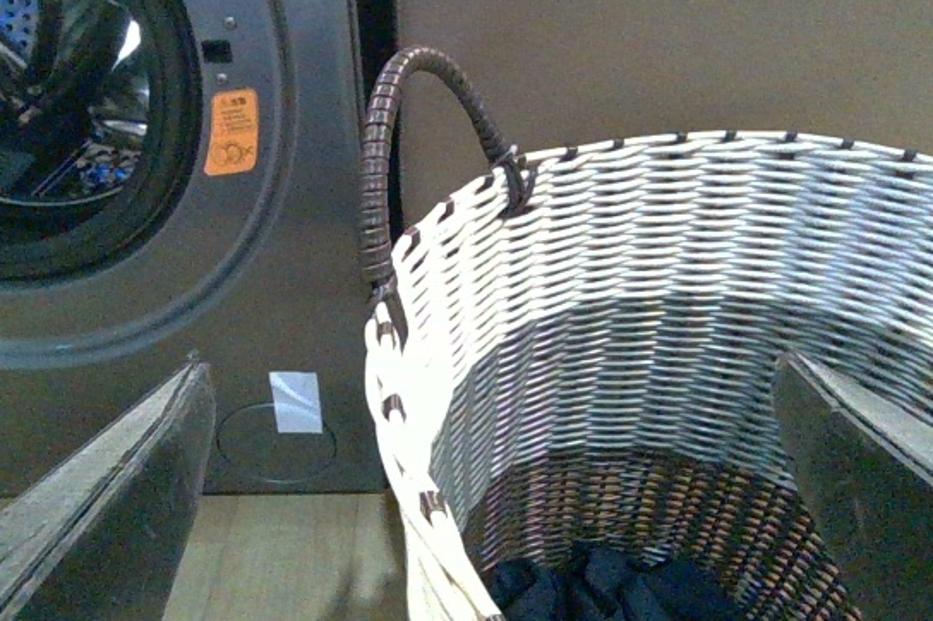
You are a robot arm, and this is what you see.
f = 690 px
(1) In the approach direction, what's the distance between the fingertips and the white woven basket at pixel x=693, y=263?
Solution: 313 millimetres.
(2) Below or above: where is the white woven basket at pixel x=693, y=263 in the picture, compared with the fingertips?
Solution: Above.
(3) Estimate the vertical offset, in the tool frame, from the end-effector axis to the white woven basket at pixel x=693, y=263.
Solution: Down: 191 millimetres.
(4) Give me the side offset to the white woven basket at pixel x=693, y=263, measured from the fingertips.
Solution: Right: 179 millimetres.
